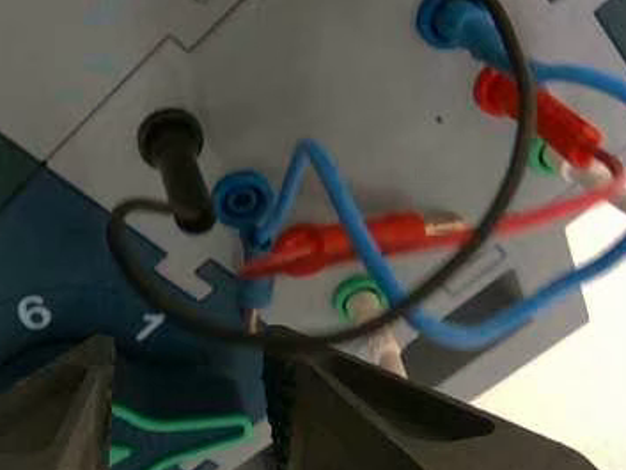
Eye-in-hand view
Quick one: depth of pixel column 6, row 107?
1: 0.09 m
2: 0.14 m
2
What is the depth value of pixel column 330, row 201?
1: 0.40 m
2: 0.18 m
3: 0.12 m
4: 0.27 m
2
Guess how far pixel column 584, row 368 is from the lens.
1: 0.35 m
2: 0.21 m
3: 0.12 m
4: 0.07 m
1
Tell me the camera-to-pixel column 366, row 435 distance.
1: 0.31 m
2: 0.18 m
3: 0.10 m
3
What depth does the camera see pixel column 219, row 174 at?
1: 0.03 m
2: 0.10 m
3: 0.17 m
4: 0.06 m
3
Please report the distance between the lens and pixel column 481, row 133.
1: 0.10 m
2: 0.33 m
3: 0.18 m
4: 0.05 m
3
